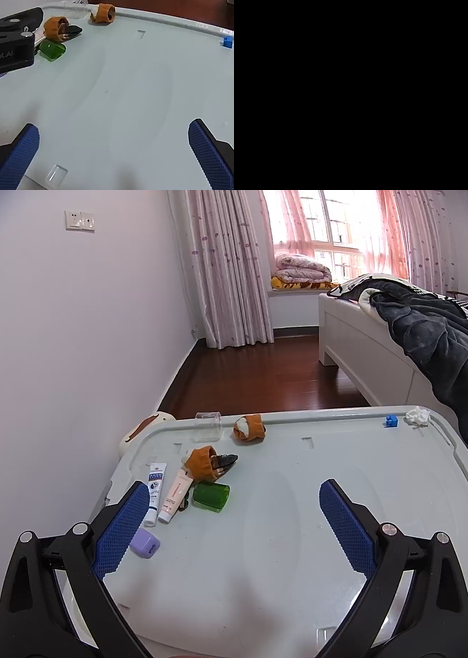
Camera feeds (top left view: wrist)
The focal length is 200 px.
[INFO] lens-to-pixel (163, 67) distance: 31.2 cm
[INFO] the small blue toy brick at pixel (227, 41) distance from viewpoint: 31.5 cm
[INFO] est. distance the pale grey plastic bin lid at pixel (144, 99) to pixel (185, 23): 19.9 cm
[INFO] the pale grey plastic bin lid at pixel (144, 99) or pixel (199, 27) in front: the pale grey plastic bin lid at pixel (144, 99)
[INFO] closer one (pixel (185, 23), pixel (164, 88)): pixel (164, 88)
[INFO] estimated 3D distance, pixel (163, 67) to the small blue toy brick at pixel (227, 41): 14.0 cm
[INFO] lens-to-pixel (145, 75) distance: 30.5 cm
